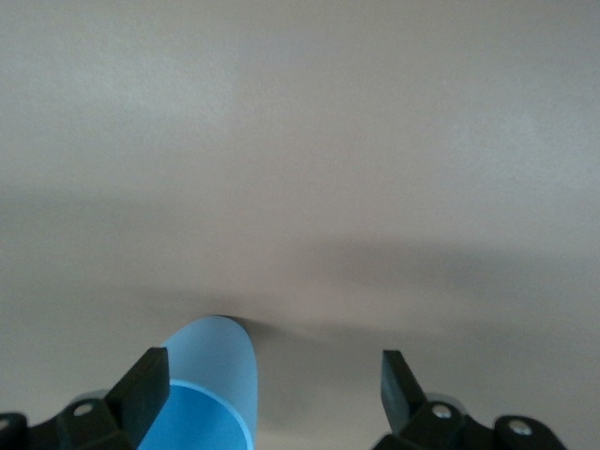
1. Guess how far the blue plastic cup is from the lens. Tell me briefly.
The range from the camera to the blue plastic cup is 23.9 cm.
